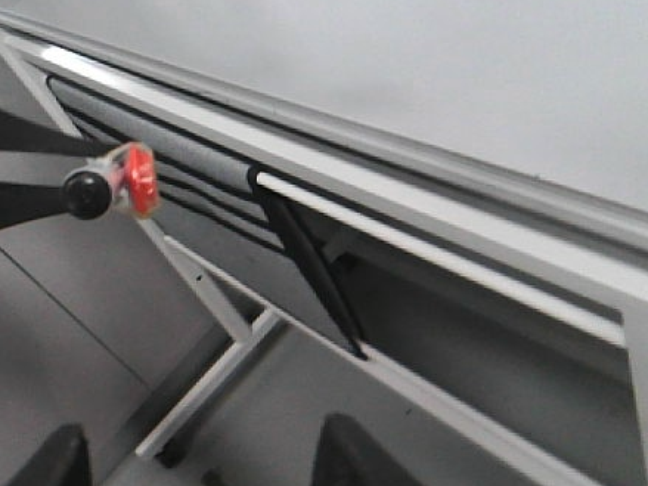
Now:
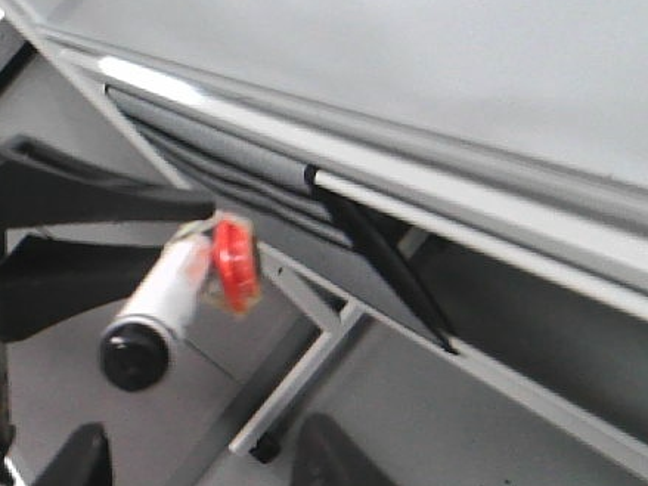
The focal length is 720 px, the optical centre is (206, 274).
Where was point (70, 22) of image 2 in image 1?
[16, 8]
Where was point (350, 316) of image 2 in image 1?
[262, 328]
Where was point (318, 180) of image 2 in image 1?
[260, 181]
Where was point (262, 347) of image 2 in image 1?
[174, 353]
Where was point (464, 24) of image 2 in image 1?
[433, 28]
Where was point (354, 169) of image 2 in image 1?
[301, 168]
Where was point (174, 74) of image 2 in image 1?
[130, 65]
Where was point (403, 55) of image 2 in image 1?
[371, 55]
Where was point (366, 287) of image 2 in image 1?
[288, 291]
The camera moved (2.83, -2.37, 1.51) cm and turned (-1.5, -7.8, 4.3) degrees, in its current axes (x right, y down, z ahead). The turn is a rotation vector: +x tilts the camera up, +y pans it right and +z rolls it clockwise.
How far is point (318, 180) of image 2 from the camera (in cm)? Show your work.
In image 1: (260, 181)
Lens distortion: small
With the camera's turn undone = (260, 181) rotated by (1.5, 7.8, -4.3) degrees = (352, 152)
Shift in x = 352 - 318 = 34 px
Pixels from centre = 352 - 206 = 146 px
Depth = (focal length * move right - pixels from centre * move ahead) / shift = (720 * 2.83 - 146 * 1.51) / 34 = (2037.6 - 220.46) / 34 = 1817.14 / 34 = 53.4 cm
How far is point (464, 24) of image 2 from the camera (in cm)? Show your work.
In image 1: (433, 28)
Lens distortion: small
With the camera's turn undone = (433, 28) rotated by (1.5, 7.8, -4.3) degrees = (528, -28)
Shift in x = 528 - 464 = 64 px
Pixels from centre = 528 - 206 = 322 px
Depth = (focal length * move right - pixels from centre * move ahead) / shift = (720 * 2.83 - 322 * 1.51) / 64 = (2037.6 - 486.22) / 64 = 1551.38 / 64 = 24.2 cm
